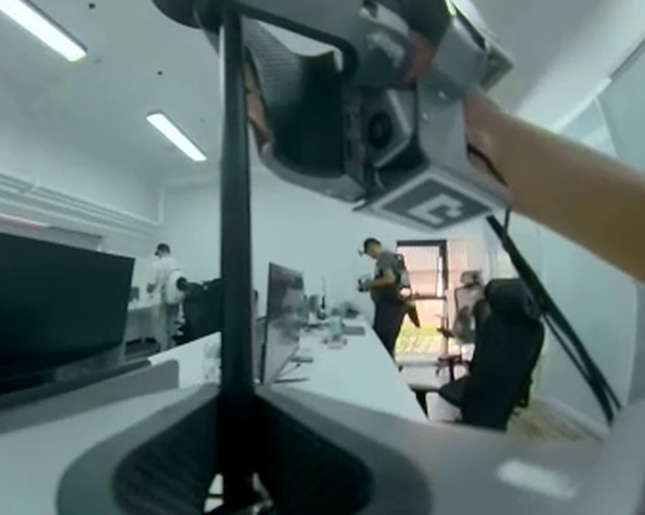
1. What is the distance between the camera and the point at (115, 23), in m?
Roughly 1.711 m
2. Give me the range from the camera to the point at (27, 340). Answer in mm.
Roughly 315 mm
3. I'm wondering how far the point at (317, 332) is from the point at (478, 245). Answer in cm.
Roughly 333.9 cm
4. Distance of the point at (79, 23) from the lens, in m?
Roughly 1.512 m
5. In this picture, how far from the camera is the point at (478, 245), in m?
Roughly 4.546 m
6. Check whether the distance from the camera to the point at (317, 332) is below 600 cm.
Yes
